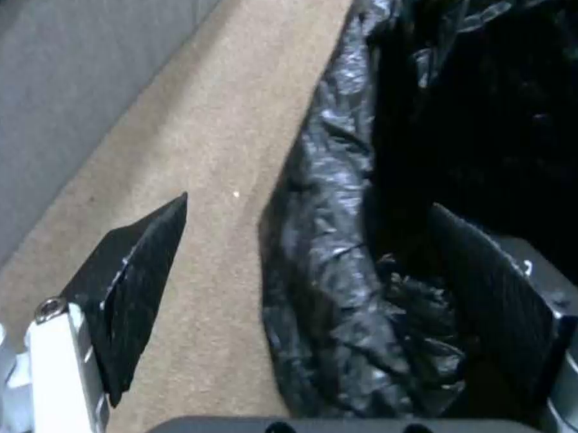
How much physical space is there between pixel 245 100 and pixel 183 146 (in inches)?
4.01

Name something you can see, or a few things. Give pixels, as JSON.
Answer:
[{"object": "crinkled black bag liner", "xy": [334, 251]}]

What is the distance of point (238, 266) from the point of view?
14.08 inches

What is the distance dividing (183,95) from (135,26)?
0.292ft

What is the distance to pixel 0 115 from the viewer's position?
0.927 ft

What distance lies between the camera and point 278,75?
1.565 ft

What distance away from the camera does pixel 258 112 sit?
1.462 feet

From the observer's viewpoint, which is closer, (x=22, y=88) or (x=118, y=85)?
(x=22, y=88)

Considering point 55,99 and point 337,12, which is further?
point 337,12

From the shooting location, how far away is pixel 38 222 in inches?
14.36

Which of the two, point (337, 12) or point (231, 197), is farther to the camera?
point (337, 12)

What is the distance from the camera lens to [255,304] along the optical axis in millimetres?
342

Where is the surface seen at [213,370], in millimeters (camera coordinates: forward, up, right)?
(314, -115, -76)

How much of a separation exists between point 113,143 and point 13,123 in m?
0.123

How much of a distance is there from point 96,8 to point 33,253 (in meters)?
0.217

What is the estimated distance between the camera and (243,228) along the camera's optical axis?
1.233ft

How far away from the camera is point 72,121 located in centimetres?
36.0

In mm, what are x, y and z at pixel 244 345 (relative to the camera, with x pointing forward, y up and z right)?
(325, -99, -46)
